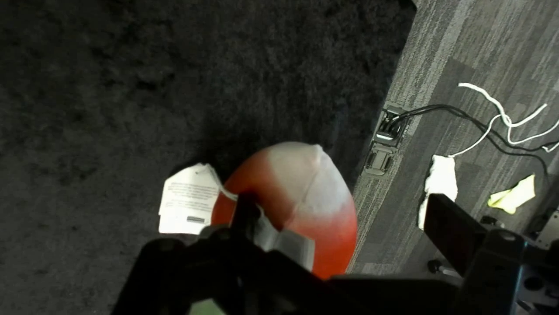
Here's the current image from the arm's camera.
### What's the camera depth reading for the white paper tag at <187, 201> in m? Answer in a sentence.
That's 0.20 m.

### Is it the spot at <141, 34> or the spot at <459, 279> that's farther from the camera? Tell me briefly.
Farther: the spot at <459, 279>

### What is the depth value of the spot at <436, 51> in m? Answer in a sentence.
It's 1.24 m away.

